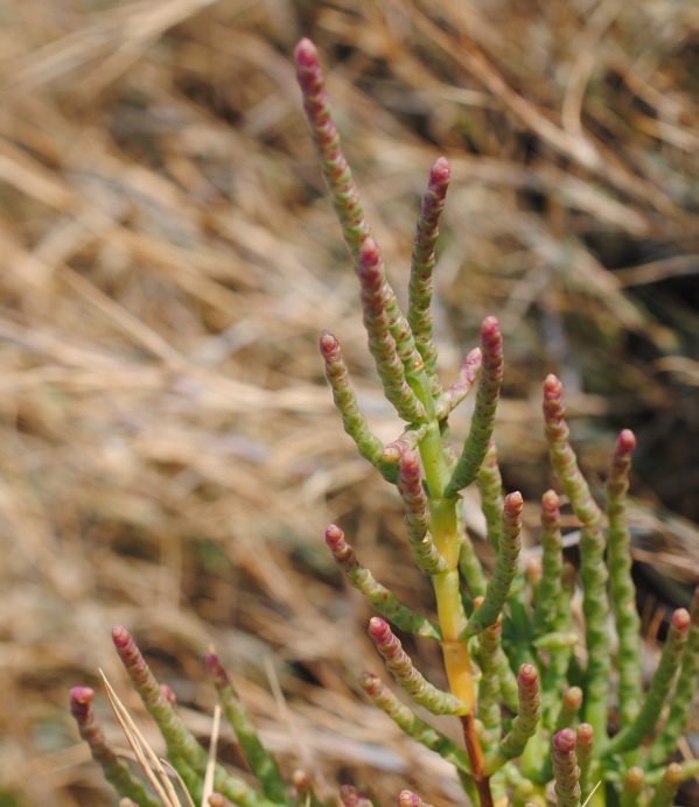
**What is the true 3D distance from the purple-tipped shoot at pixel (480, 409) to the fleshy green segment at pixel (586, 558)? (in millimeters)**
53

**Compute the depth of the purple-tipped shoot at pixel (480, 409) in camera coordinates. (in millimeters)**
220

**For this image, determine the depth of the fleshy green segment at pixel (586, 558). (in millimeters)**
260

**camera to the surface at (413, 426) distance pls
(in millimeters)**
233

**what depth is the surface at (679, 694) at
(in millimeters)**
260

